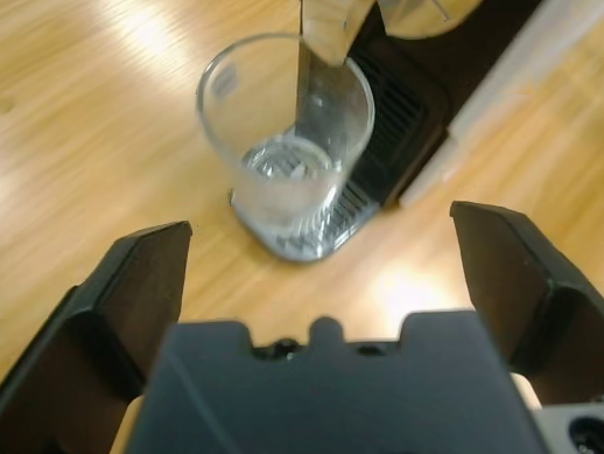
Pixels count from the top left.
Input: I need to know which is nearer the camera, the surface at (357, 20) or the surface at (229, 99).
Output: The surface at (357, 20).
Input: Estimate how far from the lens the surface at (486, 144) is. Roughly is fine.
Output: 28 cm.
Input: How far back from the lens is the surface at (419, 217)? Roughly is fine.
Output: 25 cm.
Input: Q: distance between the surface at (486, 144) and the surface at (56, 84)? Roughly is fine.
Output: 33 cm.
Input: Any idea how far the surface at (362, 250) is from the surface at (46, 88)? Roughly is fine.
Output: 26 cm.
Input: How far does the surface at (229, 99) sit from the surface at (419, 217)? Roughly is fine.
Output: 16 cm.
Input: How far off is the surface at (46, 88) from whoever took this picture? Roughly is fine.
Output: 27 cm.
